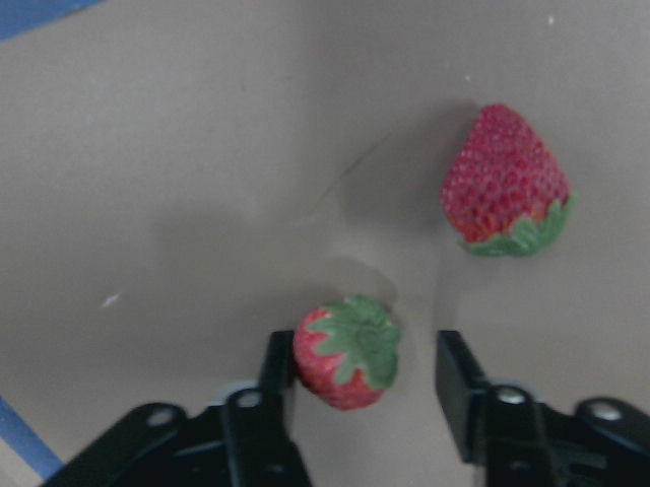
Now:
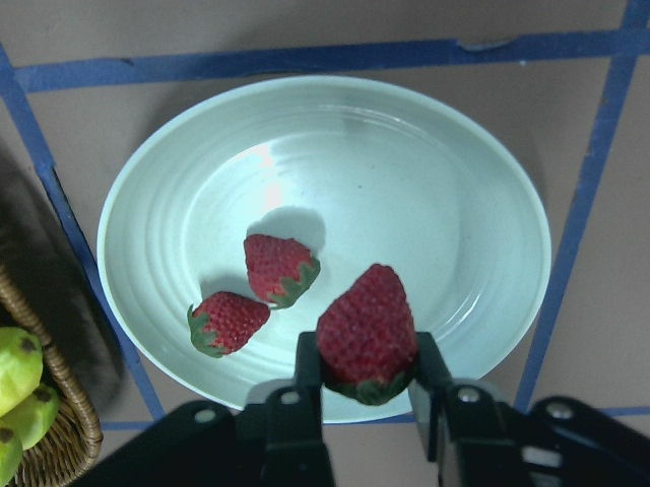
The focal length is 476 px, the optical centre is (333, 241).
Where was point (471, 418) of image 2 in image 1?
on the gripper
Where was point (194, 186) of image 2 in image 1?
out of view
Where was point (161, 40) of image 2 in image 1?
out of view
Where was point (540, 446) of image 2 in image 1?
on the gripper
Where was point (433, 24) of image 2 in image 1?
out of view
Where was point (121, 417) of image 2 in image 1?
out of view
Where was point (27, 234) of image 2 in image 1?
out of view
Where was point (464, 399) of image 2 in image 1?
on the gripper
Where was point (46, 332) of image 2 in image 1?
out of view
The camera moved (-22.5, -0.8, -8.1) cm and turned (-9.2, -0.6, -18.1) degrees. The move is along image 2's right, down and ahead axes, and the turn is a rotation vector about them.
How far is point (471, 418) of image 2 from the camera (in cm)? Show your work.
Same point in image 1: it moves with the camera, so can't triangulate
Depth ≈ 10.1 cm
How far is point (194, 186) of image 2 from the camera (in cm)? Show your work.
Same point in image 1: out of view, so can't triangulate
Depth ≈ 19.3 cm
